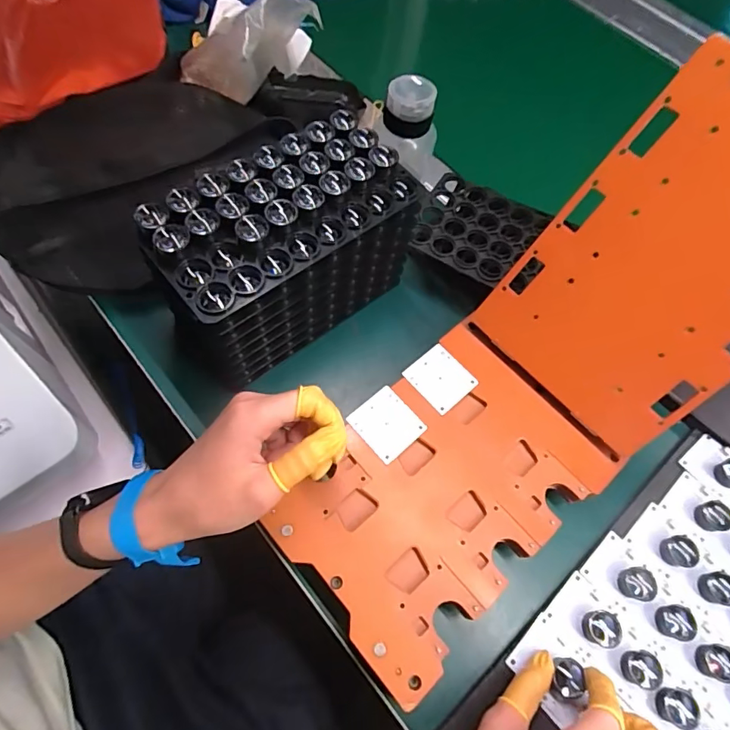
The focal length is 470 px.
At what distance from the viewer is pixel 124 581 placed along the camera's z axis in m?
0.49

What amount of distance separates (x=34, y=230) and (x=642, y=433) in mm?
543

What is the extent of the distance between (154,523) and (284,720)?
25.7cm

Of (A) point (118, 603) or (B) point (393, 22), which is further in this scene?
(B) point (393, 22)

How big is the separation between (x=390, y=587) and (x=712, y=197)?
12.98 inches

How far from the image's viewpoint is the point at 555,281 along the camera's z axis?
0.36 metres

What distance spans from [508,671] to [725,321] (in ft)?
0.91

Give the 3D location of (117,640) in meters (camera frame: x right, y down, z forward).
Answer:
(-0.243, 0.269, 0.463)

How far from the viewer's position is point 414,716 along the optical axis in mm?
325

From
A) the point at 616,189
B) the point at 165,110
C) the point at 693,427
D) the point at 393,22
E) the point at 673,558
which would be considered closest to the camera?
the point at 616,189

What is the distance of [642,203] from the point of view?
12.64 inches

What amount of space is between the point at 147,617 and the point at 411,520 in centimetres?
31.7

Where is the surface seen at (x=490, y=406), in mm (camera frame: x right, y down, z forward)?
(102, 34, 384)

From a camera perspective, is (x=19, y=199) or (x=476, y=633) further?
(x=19, y=199)

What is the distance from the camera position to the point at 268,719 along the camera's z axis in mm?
413

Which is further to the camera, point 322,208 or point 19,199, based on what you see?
point 19,199

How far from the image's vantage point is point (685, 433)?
419mm

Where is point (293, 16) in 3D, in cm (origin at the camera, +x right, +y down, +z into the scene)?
(-7.1, -34.9, 46.9)

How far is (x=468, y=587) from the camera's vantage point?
1.073ft

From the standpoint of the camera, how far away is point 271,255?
32.2 centimetres

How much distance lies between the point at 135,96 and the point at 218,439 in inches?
15.35

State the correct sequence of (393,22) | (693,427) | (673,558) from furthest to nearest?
(393,22), (693,427), (673,558)

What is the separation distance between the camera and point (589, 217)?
34.0cm
